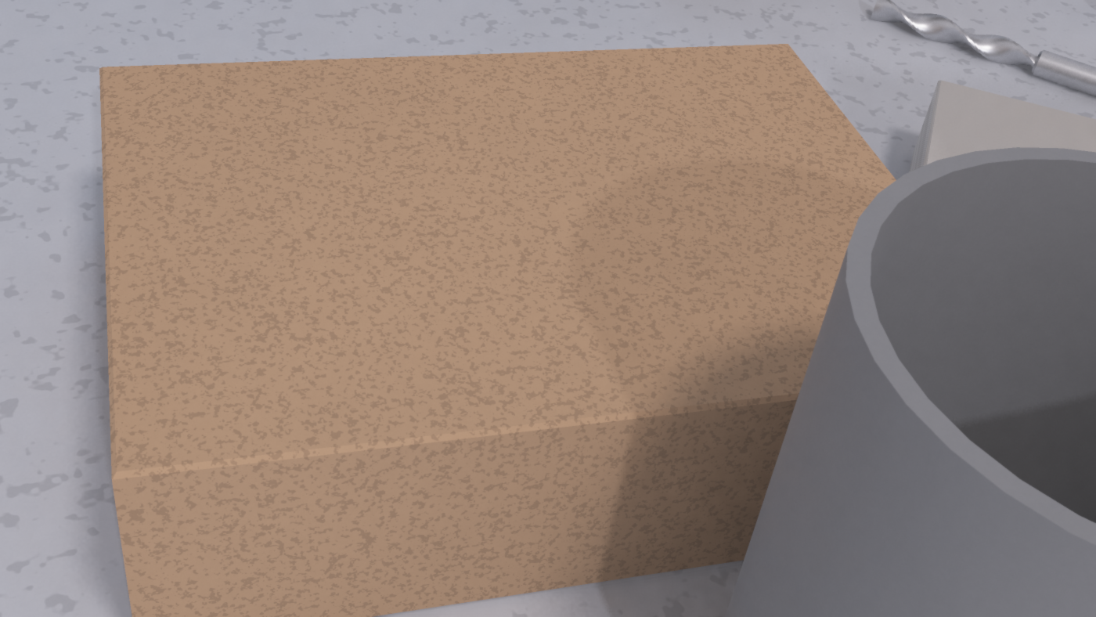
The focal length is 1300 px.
how far is it the box at (459, 318) to the point at (703, 430)
In centimeters, please. Tell me briefly.
Looks like 4.8 centimeters.
distance from camera to the box at (459, 318), in centimeters? Answer in a sentence.
It's about 23.4 centimeters away.
Distance of the point at (639, 449) from the lens, in centimeters? Answer in a sentence.
The point at (639, 449) sits about 22.6 centimeters away.
how far is it the point at (1055, 416) to the point at (373, 53)
In centimeters, please. Tell me briefly.
Estimated: 24.3 centimeters.
